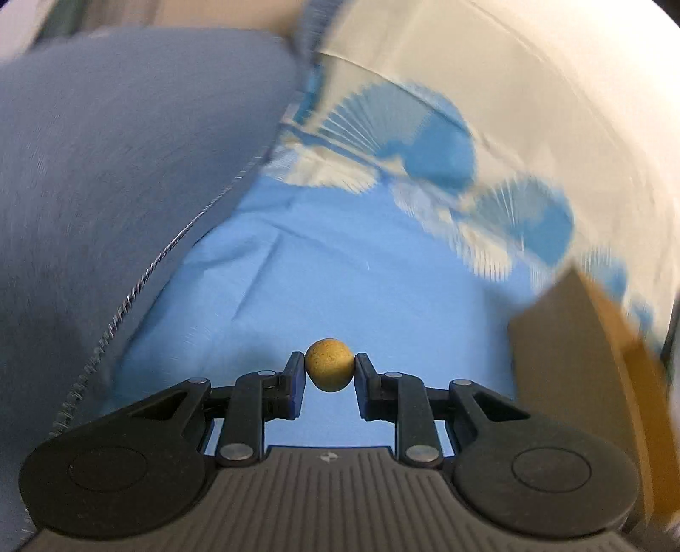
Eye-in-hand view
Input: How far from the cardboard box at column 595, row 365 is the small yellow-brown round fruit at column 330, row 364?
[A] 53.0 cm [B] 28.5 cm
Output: B
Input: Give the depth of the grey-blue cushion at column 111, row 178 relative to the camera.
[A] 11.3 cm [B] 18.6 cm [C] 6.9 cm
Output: A
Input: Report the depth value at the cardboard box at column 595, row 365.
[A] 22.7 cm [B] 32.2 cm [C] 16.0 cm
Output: A
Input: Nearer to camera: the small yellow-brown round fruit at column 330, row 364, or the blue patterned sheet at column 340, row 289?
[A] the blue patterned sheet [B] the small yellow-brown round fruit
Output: B
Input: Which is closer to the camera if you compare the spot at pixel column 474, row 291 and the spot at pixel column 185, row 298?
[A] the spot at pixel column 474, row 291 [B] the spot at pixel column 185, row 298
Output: B
